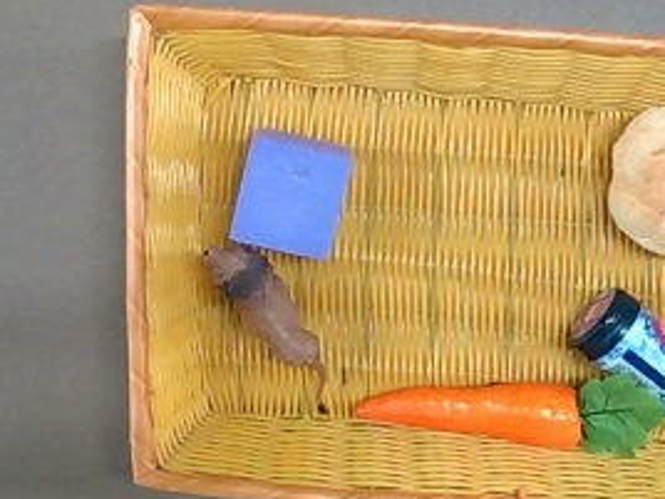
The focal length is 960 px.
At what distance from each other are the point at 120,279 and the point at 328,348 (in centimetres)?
14.3

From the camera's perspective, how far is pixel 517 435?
0.603m

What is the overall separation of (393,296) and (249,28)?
0.192 metres

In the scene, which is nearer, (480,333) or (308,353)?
(308,353)

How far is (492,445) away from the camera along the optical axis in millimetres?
609

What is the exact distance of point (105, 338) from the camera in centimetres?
63.5

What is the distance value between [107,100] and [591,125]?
30.8 centimetres

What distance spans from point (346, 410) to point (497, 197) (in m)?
0.170

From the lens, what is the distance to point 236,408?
626 mm

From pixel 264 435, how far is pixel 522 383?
16.9 cm

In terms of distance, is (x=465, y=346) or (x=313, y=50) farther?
(x=465, y=346)

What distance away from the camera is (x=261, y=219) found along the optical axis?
0.559 metres

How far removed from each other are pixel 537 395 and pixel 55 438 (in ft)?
1.045

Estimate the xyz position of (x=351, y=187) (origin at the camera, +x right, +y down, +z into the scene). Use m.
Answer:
(0.012, -0.039, 0.615)

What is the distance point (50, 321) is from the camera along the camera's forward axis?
0.636 m

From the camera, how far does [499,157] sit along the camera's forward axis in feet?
2.003

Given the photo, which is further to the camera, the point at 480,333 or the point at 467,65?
the point at 480,333

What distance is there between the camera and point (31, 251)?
0.633 meters

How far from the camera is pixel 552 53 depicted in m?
0.552

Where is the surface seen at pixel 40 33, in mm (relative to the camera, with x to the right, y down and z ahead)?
(-185, -137, 622)

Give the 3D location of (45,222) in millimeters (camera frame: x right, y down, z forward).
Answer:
(-186, -17, 631)
